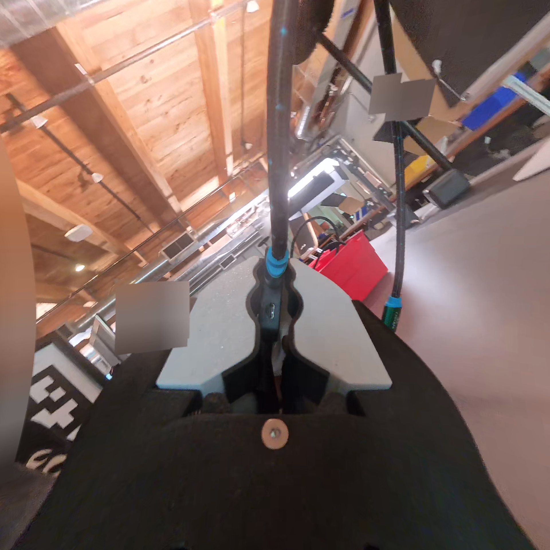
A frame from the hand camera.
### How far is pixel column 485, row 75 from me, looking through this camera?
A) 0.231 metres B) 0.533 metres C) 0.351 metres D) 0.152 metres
C

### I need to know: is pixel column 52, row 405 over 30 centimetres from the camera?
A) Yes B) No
A

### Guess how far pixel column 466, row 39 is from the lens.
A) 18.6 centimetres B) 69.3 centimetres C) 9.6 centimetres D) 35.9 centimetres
D

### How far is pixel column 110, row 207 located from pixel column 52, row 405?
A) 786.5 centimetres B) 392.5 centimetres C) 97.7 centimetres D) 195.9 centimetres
B

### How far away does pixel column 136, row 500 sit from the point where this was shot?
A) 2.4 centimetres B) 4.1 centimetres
B

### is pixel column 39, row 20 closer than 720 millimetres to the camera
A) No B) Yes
A

